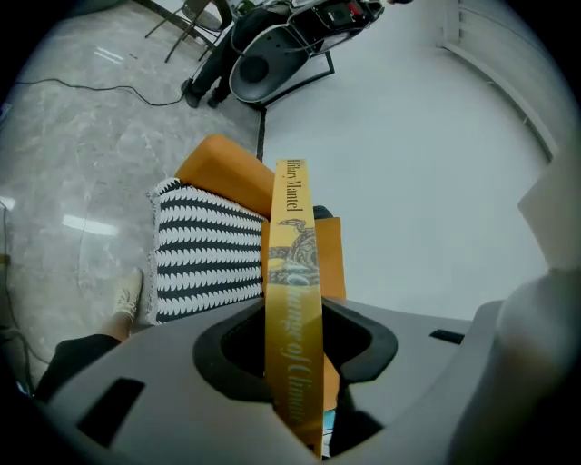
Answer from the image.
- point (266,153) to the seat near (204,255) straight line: 109 cm.
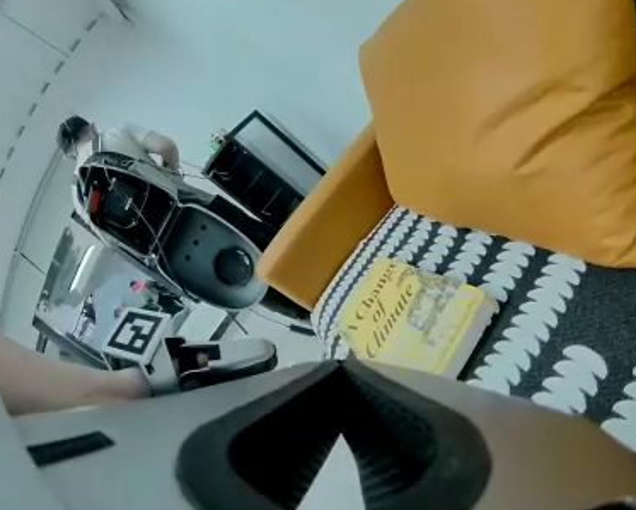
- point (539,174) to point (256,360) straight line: 35 cm.
